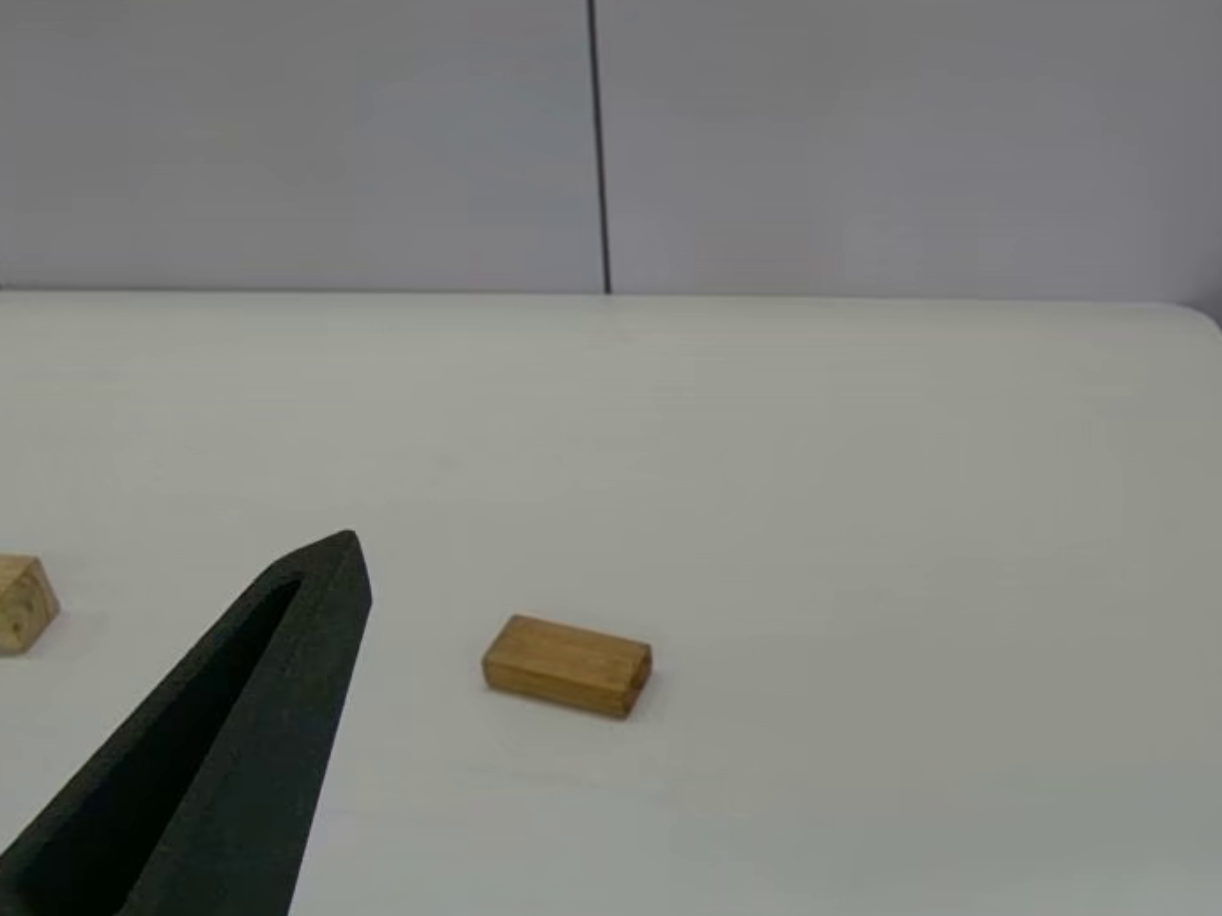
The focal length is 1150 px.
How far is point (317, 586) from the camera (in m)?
0.112
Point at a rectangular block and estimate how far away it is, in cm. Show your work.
Pixel: (565, 664)
Opposite edges: (489, 647), (644, 683)
Apparent size = √((644 − 489)² + (683 − 647)²) = 159 px
True size ≈ 5.9 cm
Depth = focal length × true size / apparent size = 1150 × 5.9 / 159 = 42.7 cm
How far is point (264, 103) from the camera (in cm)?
61.7
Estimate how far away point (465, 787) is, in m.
0.376
